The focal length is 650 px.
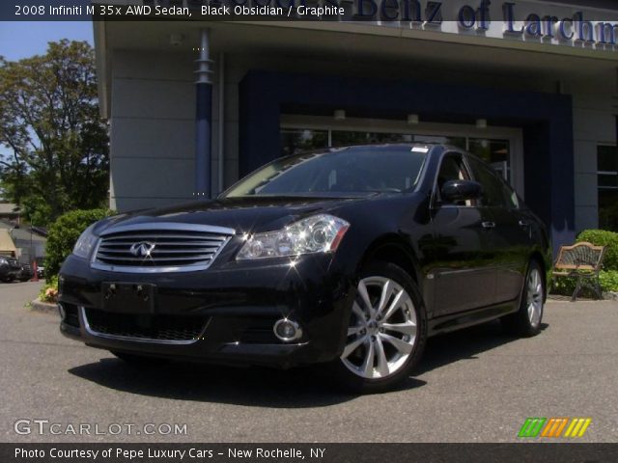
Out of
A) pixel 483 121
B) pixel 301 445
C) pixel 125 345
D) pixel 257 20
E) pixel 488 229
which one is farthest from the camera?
pixel 483 121

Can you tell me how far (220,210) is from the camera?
4.02 metres

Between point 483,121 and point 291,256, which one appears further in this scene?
point 483,121

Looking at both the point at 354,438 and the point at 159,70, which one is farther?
the point at 159,70

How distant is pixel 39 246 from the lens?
192 feet

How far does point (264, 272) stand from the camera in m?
3.54

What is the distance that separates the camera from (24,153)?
104 ft

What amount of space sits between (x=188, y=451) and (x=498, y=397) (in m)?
2.01

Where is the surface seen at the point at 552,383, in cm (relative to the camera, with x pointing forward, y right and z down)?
(445, 166, 104)

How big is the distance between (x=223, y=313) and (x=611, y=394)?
255cm

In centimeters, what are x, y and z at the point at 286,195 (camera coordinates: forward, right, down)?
(474, -17, -26)

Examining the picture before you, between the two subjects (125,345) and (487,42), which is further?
(487,42)

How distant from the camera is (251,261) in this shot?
3596mm

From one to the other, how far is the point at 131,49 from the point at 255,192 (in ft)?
22.8

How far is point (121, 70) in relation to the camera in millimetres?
10938

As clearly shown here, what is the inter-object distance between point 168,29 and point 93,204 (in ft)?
76.6

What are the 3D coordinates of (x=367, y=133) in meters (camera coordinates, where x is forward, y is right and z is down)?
(12.71, 1.14, -1.91)

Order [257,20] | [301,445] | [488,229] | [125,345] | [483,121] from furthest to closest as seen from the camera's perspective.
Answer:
[483,121] > [257,20] > [488,229] > [125,345] > [301,445]

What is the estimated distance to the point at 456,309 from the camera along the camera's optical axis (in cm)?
482

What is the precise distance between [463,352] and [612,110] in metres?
10.8

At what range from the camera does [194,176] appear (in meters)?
10.9

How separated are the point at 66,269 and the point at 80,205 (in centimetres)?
2873

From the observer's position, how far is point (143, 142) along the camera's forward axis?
10992 millimetres
